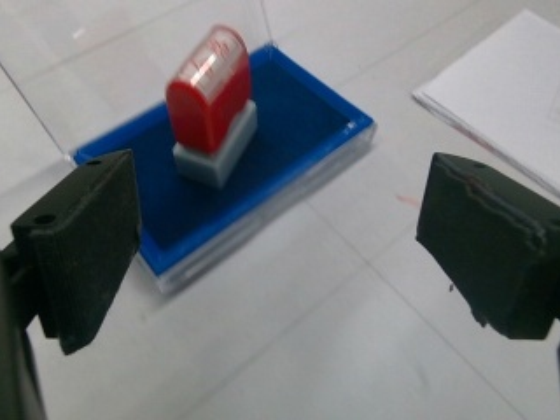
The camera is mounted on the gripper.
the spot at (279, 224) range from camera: 7 in
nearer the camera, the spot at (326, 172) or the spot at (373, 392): The spot at (373, 392)
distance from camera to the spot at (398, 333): 6 in
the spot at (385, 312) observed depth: 7 in
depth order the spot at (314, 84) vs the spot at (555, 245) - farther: The spot at (314, 84)
